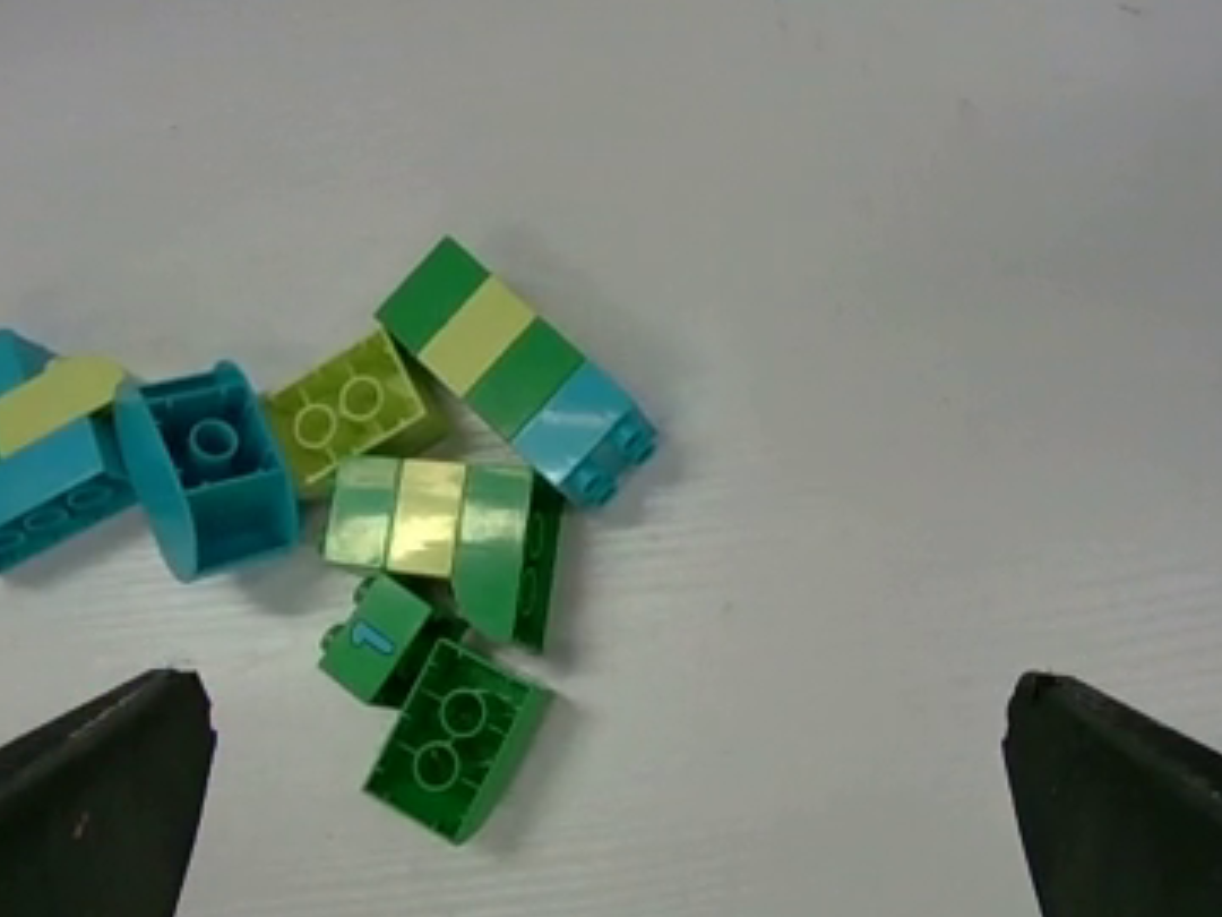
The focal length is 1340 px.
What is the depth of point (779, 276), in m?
0.39
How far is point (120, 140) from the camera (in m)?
0.45
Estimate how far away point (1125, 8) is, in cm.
37.8
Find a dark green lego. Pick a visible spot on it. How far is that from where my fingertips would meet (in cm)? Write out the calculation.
Where the fingertips would meet: pixel (600, 702), depth ~ 14.9 cm
Dark green lego: pixel (470, 714), depth ~ 36.5 cm
Ahead = object depth - fingertip depth = 36.5 - 14.9 = 21.6 cm
Right of the fingertips ~ -3.5 cm
Down from the fingertips ~ 3.4 cm
Total distance = sqrt(ahead**2 + right**2 + down**2) = sqrt(21.6**2 + (-3.5)**2 + 3.4**2) = 22.1 cm
